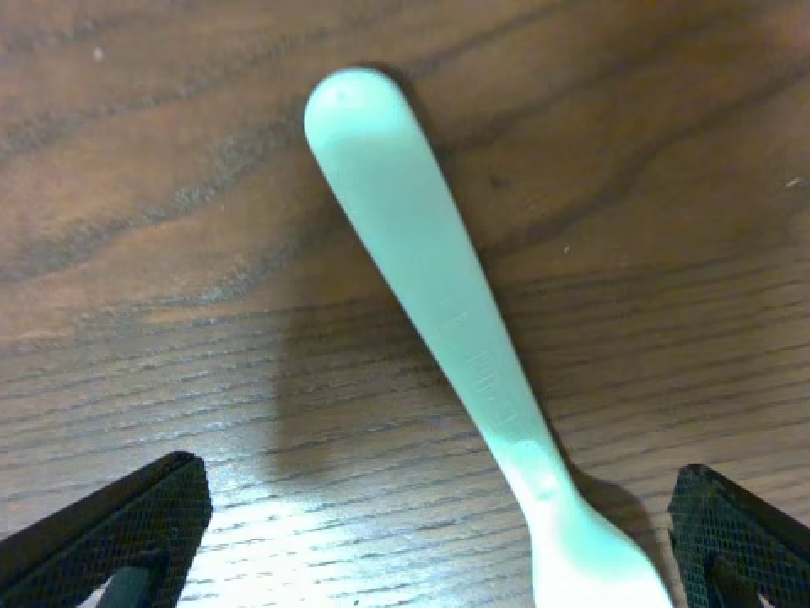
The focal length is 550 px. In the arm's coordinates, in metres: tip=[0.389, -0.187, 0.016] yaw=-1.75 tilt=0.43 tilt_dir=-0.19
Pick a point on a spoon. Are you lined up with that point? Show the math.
Spoon: pixel (593, 568)
Spot straight below the gripper: (434, 458)
Offset right in the picture ≈ 0.034 m
Offset up in the picture ≈ -0.021 m
Picture right, in the arm's axes = (cos(yaw), sin(yaw)) = (cos(-1.75), sin(-1.75)) = (-0.178, -0.984)
Picture up, in the arm's axes = (-sin(yaw), cos(yaw)) = (0.984, -0.178)
Move = offset right × picture right + offset up × picture up = 0.034 × (-0.178, -0.984) + (-0.021) × (0.984, -0.178) = (-0.027, -0.030) m
New position = tip + move = (0.389, -0.187) + (-0.027, -0.030) = (0.362, -0.217) m
Length of the move = √((-0.027)² + (-0.030)²) = 0.040 m
Lined up (within 0.02 m)? 0.040 ≥ 0.02, so no
